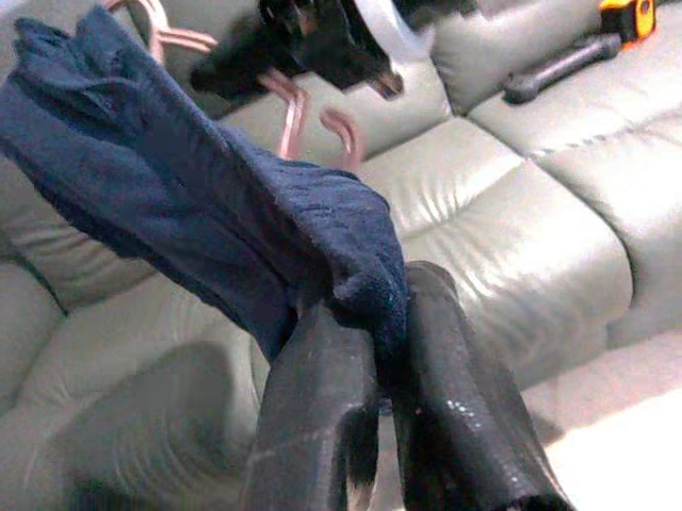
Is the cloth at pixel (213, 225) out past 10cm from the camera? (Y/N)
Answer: Y
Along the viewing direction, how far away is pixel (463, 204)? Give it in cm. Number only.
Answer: 71.8
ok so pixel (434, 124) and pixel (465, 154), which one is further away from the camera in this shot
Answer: pixel (434, 124)
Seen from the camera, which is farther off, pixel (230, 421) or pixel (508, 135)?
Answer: pixel (508, 135)
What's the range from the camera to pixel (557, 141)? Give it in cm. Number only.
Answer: 73.0
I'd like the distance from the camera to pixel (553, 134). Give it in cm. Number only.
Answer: 74.5
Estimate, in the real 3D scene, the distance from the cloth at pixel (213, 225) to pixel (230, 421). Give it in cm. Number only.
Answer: 50.4
